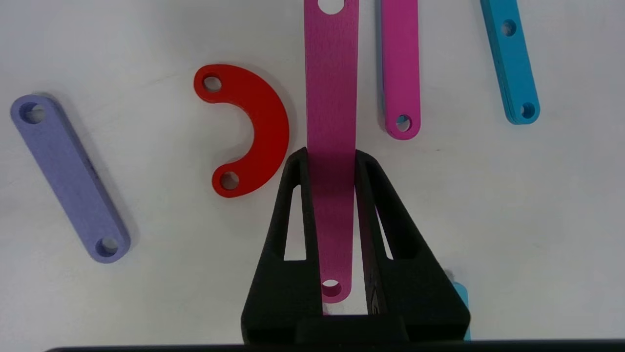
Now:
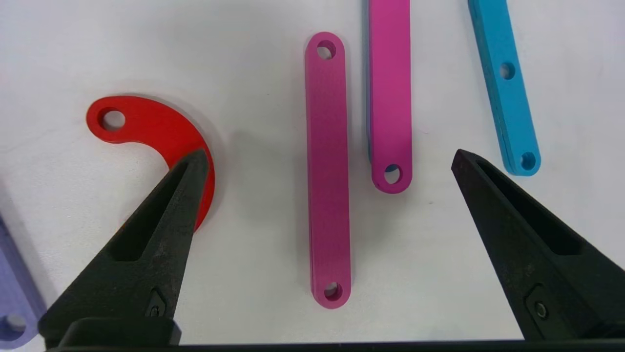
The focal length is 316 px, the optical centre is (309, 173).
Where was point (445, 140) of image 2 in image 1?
[450, 93]
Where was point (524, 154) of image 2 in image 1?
[524, 104]
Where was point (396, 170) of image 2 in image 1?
[407, 120]
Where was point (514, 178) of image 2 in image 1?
[515, 126]
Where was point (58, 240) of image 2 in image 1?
[134, 182]
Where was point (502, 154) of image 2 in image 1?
[504, 104]
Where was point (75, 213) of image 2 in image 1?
[145, 160]
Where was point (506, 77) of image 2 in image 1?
[507, 34]
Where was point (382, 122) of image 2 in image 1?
[393, 78]
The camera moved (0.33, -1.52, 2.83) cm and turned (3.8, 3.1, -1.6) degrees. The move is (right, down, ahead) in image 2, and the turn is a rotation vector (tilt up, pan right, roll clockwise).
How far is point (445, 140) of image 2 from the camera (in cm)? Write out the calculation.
In image 1: (450, 93)
Lens distortion: small
Without the rotation = (450, 93) rotated by (-3.8, -3.1, 1.6) degrees = (430, 120)
Parallax in y = 120 − 140 = -20 px
Pixels from centre = 120 − 173 = -53 px
Depth = (focal length × move down − pixels from centre × move ahead) / parallax = (316 × (-1.52) − (-53) × 2.83) / (-20) = (-480.32 − (-149.99)) / (-20) = -330.33 / (-20) = 16.5 cm
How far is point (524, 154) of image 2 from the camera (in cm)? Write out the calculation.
In image 1: (524, 104)
Lens distortion: small
Without the rotation = (524, 104) rotated by (-3.8, -3.1, 1.6) degrees = (499, 133)
Parallax in x = 499 − 524 = -25 px
Pixels from centre = 499 − 309 = 190 px
Depth = (focal length × move right − pixels from centre × move ahead) / parallax = (316 × 0.33 − 190 × 2.83) / (-25) = (104.28 − 537.7) / (-25) = -433.42 / (-25) = 17.3 cm
